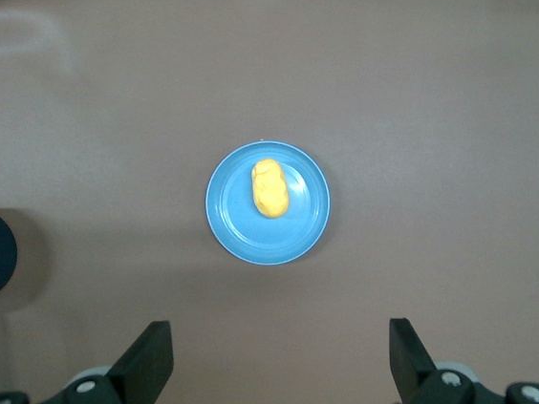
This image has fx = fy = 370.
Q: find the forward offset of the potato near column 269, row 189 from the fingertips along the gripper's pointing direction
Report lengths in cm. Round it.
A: 41 cm.
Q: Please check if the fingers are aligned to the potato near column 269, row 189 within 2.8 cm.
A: No.
